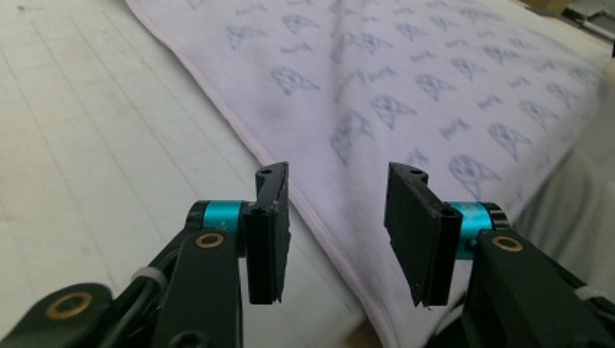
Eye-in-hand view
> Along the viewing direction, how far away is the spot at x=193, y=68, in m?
The spot at x=193, y=68 sits about 0.187 m away.
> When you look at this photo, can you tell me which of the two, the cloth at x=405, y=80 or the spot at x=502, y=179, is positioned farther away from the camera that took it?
The cloth at x=405, y=80 is the farther one.
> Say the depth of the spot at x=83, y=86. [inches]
About 6.4 in from the camera.
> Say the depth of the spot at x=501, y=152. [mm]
That's 193 mm.
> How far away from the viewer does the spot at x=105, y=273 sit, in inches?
Roughly 4.2 in.
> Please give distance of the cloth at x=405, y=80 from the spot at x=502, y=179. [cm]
They're about 9.4 cm apart.
